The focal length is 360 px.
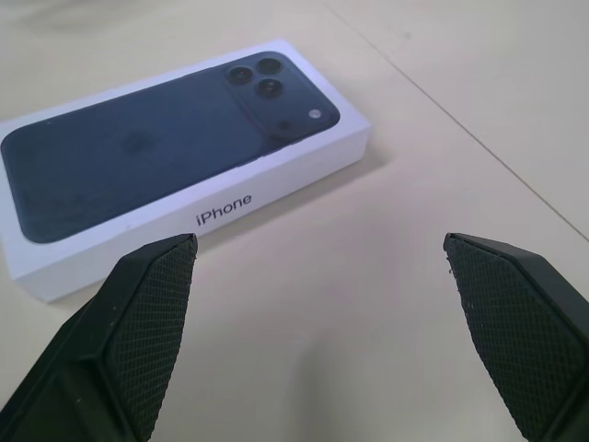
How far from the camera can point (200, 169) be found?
164 millimetres

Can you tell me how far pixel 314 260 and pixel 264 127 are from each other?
0.071 metres

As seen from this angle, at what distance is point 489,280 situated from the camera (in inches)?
3.15

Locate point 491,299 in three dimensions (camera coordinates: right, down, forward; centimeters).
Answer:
(4.4, 1.7, 7.9)

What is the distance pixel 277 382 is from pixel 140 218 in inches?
3.32

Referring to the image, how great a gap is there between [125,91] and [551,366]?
209 mm

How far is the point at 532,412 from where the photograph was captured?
66mm

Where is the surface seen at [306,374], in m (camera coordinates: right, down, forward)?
(0.006, 0.059, 0.139)

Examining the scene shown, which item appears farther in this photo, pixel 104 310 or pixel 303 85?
pixel 303 85

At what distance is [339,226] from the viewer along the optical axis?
0.181 metres

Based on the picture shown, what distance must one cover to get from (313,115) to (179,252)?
124mm

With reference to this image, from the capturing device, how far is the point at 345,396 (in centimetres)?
13.4

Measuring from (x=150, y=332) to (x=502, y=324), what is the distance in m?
0.071

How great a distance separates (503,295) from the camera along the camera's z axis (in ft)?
0.245

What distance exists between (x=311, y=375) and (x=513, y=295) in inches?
3.47

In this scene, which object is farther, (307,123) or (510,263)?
(307,123)

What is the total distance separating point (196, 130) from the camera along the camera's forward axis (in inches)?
7.02

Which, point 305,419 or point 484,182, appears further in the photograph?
point 484,182

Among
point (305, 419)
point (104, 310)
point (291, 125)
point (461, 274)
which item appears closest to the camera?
point (104, 310)

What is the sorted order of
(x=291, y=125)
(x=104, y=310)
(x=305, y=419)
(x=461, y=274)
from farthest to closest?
(x=291, y=125)
(x=305, y=419)
(x=461, y=274)
(x=104, y=310)

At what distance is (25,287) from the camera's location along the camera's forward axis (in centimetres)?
13.6

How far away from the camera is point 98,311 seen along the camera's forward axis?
0.205 ft

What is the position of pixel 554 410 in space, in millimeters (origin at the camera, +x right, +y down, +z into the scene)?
(45, 33, 61)
